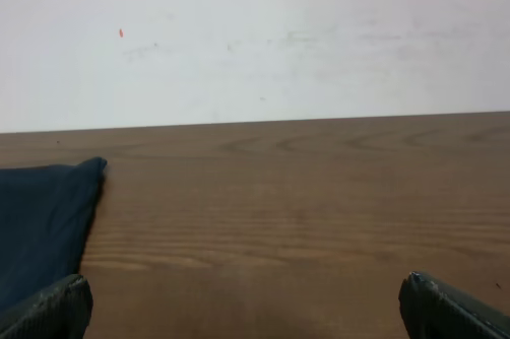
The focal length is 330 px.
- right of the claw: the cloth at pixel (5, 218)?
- no
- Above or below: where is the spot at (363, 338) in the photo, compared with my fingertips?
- below
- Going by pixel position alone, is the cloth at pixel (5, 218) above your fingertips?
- yes
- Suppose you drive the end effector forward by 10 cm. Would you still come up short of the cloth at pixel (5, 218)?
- yes
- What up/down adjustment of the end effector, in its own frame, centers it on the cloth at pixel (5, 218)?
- 13.8 cm down
